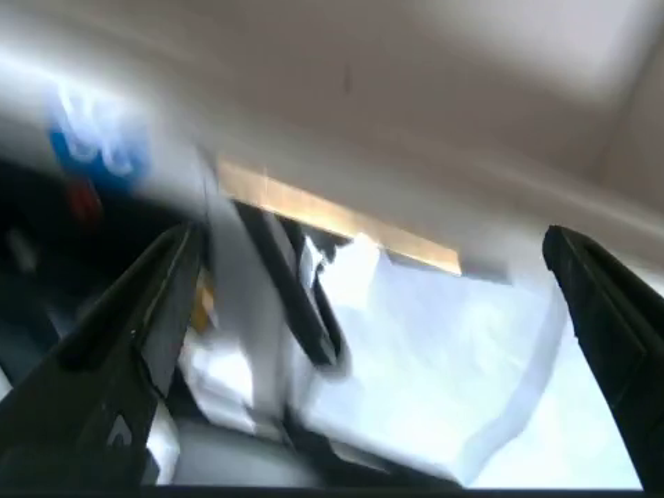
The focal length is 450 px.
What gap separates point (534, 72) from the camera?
305mm

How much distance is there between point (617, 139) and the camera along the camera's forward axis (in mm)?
302

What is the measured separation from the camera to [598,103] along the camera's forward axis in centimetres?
30.9

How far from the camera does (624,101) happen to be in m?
0.302

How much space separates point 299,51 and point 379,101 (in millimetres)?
62

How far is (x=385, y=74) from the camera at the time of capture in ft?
0.983

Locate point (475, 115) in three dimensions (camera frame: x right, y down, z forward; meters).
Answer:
(0.100, -0.093, 0.311)

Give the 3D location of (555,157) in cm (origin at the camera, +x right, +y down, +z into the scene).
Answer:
(16.2, -6.7, 32.1)

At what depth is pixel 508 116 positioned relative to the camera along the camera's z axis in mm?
313

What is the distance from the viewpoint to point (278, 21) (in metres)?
0.290

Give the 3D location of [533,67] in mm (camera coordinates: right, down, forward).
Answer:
(138, -125, 304)

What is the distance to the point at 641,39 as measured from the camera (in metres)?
0.293

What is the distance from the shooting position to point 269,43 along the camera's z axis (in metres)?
0.292

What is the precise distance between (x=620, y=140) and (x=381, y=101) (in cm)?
16.5

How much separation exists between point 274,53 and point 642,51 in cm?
24.4

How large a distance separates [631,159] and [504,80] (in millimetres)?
97
